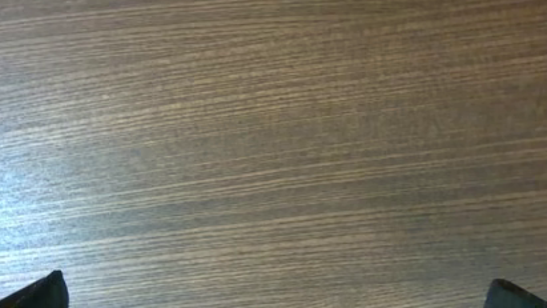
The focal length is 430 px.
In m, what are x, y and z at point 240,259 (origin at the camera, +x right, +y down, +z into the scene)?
(-0.018, 0.057, 0.235)

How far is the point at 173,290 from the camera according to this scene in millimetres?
235

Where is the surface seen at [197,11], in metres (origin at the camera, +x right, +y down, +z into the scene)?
(-0.044, -0.082, 0.246)

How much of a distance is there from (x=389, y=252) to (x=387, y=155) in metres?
0.05

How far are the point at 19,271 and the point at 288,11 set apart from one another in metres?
0.21

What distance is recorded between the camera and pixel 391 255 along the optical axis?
0.763 ft

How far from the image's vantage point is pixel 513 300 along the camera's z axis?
0.276 ft

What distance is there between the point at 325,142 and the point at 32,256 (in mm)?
173

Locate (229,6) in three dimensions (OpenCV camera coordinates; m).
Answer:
(-0.025, -0.085, 0.245)

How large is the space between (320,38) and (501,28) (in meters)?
0.10

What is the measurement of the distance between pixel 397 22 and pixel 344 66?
0.04 metres

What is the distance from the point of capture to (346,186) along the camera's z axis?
9.28 inches

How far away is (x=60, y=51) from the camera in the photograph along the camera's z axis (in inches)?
9.70

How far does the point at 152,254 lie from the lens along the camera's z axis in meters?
0.24

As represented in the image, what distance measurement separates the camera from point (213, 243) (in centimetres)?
23.6

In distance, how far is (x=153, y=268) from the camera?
23.6 cm

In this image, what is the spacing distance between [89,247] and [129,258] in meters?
0.02

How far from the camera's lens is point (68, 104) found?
244mm
